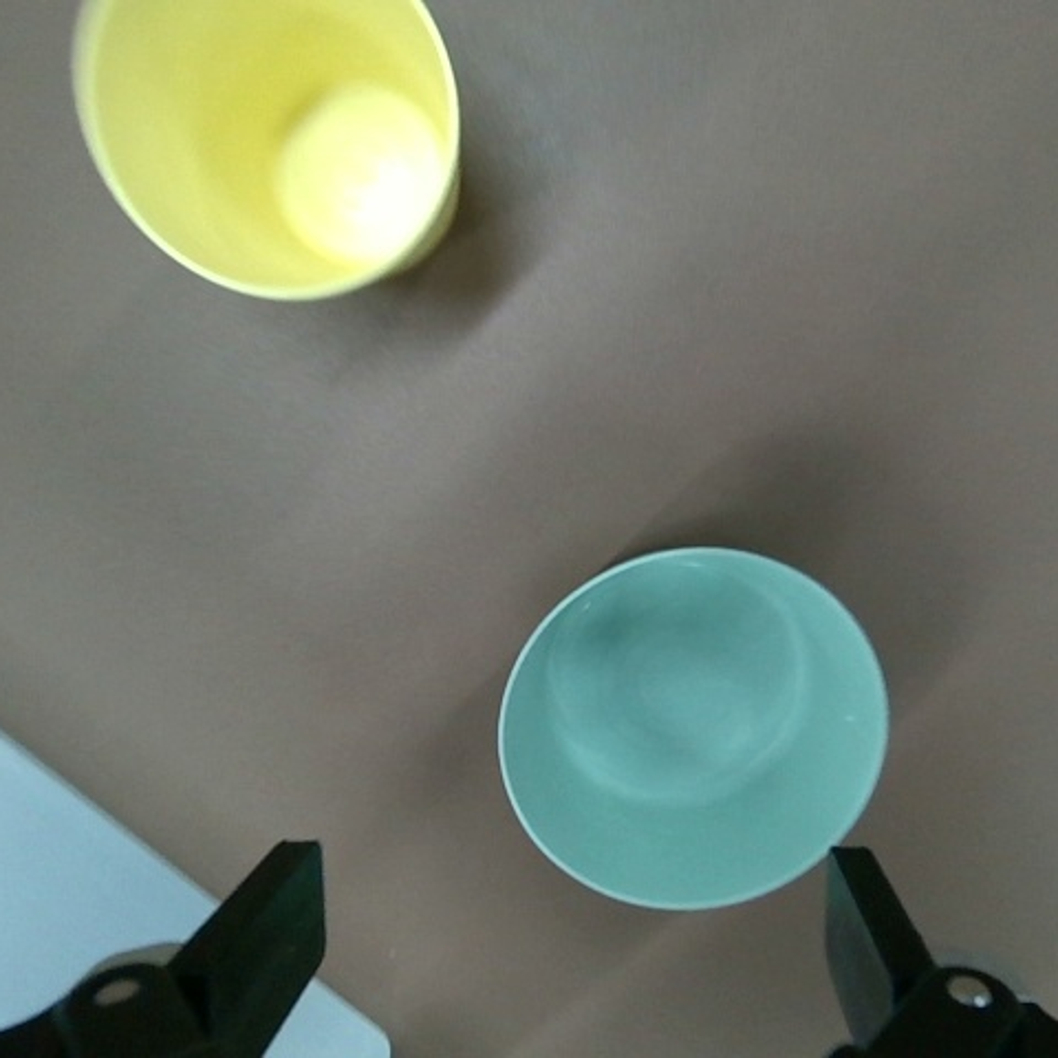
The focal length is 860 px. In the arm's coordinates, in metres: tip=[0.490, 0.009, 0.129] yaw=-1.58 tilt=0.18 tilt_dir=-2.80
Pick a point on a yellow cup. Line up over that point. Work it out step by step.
Yellow cup: pixel (276, 137)
Going straight down, the gripper lands at: (577, 622)
Offset right in the image: about -0.080 m
Offset up in the image: about 0.152 m
Image right, in the arm's axes = (cos(yaw), sin(yaw)) = (cos(-1.58), sin(-1.58)) = (-0.009, -1.000)
Image up, in the arm's axes = (-sin(yaw), cos(yaw)) = (1.000, -0.009)
Move = offset right * image right + offset up * image up = -0.080 * (-0.009, -1.000) + 0.152 * (1.000, -0.009) = (0.153, 0.079) m
Target = tip + move = (0.490, 0.009) + (0.153, 0.079) = (0.643, 0.088) m
Distance to move = sqrt(0.153^2 + 0.079^2) = 0.172 m
Lined up before moving (within 0.02 m)? 0.172 >= 0.02, so no
